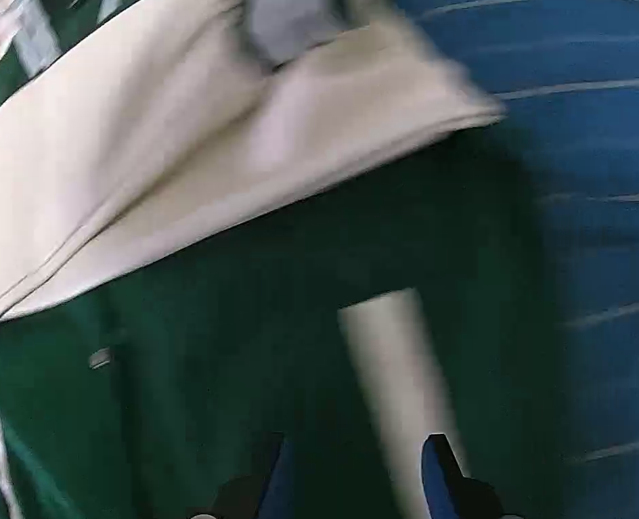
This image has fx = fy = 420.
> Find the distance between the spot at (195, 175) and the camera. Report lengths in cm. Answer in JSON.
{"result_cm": 18.1}
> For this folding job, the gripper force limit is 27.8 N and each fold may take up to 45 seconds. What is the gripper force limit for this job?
27.8 N
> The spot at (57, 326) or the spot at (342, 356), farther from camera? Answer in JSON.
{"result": "spot at (57, 326)"}
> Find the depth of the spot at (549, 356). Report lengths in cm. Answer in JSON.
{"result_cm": 14.0}
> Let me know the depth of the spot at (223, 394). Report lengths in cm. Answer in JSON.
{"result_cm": 17.3}
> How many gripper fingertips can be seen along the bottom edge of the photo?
Two
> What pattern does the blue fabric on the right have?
Thin, pale lines
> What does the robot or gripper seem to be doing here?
It seems to be handling or folding clothes or cloth on a blue surface.
